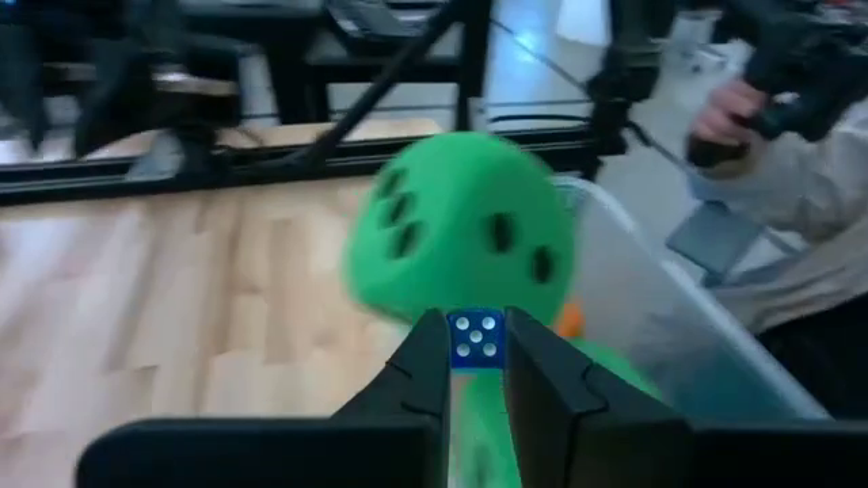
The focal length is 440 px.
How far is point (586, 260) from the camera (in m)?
0.364
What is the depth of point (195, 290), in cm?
44.3
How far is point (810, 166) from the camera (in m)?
0.505
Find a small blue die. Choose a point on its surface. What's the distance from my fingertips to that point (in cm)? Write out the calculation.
Where the fingertips would meet: at (478, 325), depth ≈ 11.0 cm
Small blue die: at (478, 324), depth ≈ 10.0 cm
Ahead = object depth − fingertip depth = 10.0 − 11.0 = -1.0 cm
Right of the fingertips ≈ -0.1 cm
Down from the fingertips ≈ -0.2 cm
Straight-line distance = √(ahead² + right² + down²) = √((-1.0)² + (-0.1)² + (-0.2)²) = 1.0 cm
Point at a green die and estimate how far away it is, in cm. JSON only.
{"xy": [463, 237], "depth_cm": 15.9}
